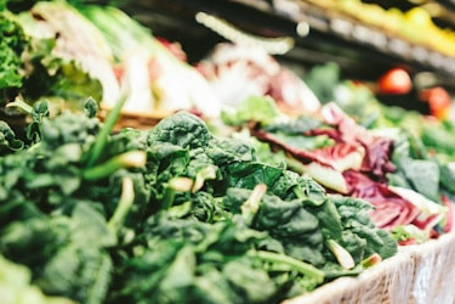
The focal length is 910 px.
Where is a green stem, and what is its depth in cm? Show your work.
Location: (106, 131)
Edge pixels: (87, 165), (124, 95)
Apparent size = √((124 − 87)² + (165 − 95)²) = 79 px
Actual size ≈ 8.8 cm
Distance = focal length × actual size / apparent size = 910 × 8.8 / 79 = 101.4 cm
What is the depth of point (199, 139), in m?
1.22
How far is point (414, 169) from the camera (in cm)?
162.6
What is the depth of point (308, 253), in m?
1.10
